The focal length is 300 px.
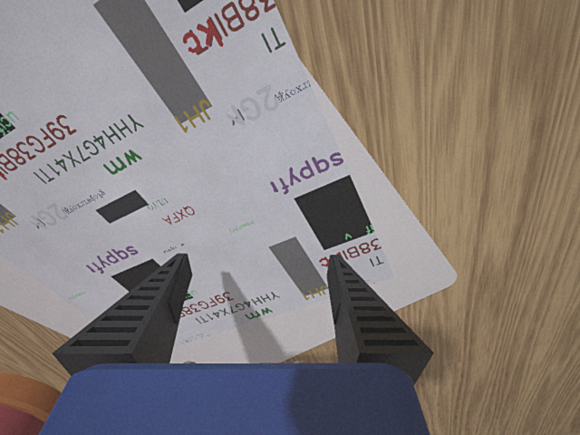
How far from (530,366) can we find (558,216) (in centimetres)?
16.9

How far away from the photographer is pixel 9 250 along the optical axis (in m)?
0.183

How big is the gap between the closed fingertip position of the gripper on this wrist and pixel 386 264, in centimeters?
8.2

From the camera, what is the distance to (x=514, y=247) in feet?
0.598

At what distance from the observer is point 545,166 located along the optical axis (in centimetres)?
15.1

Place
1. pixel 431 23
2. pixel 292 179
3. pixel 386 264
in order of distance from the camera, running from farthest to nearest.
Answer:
pixel 386 264
pixel 292 179
pixel 431 23

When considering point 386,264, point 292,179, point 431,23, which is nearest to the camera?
point 431,23

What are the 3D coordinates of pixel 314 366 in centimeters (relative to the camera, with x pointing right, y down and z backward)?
(0.7, 4.4, -8.9)

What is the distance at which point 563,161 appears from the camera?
149mm

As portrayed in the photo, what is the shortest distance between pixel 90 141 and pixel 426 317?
0.237 metres

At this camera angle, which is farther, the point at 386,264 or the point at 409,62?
the point at 386,264

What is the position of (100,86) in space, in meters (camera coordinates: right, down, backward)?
(-0.081, -0.056, -0.128)

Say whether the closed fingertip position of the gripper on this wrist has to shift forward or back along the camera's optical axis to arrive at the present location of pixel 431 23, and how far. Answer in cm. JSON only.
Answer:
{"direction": "back", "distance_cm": 4.2}

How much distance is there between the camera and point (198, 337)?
23.5cm

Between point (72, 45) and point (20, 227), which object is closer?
point (72, 45)

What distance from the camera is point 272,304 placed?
8.31 inches

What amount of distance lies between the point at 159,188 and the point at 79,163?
0.039 metres

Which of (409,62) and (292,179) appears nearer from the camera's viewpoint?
(409,62)

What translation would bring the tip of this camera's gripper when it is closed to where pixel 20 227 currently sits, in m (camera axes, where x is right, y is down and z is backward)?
(-0.138, -0.019, -0.015)

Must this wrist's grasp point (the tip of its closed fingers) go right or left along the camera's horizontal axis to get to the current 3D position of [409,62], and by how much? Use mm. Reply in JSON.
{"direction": "right", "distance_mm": 65}

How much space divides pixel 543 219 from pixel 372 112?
4.75 inches

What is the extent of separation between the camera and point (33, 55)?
0.399 ft

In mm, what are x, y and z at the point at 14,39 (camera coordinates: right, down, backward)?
(-108, -70, -118)

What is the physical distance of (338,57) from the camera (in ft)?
0.404

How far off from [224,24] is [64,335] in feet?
0.843

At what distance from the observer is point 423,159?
0.149m

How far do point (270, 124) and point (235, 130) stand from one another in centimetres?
1.7
